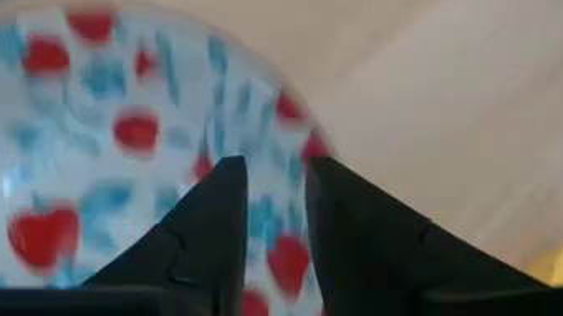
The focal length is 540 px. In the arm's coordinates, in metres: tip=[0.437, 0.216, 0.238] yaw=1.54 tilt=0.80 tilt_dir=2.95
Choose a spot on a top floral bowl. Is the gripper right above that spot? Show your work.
Top floral bowl: pixel (20, 158)
Spot straight below the gripper: (220, 250)
Gap right in the image ≈ -0.060 m
Gap up in the image ≈ 0.013 m
Image right, in the arm's axes = (cos(yaw), sin(yaw)) = (cos(1.54), sin(1.54)) = (0.031, 1.000)
Image up, in the arm's axes = (-sin(yaw), cos(yaw)) = (-1.000, 0.031)
Move = gap right × image right + gap up × image up = -0.060 × (0.031, 1.000) + 0.013 × (-1.000, 0.031) = (-0.015, -0.060) m
Goal = tip + move = (0.437, 0.216) + (-0.015, -0.060) = (0.422, 0.156) m
Distance to move = √((-0.015)² + (-0.060)²) = 0.062 m
Lined up (within 0.02 m)? 0.062 ≥ 0.02, so no
